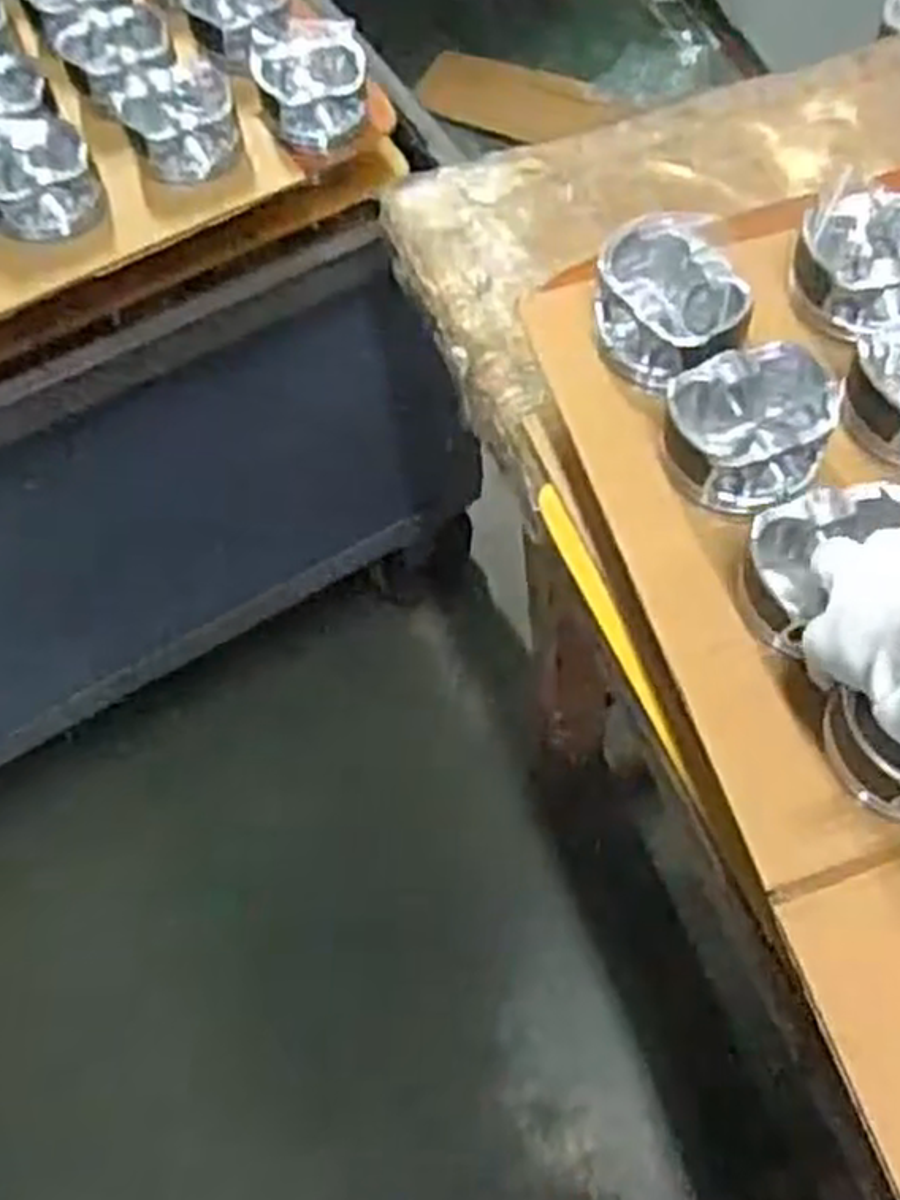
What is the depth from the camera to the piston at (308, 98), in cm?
87.4
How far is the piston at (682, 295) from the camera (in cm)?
57.5
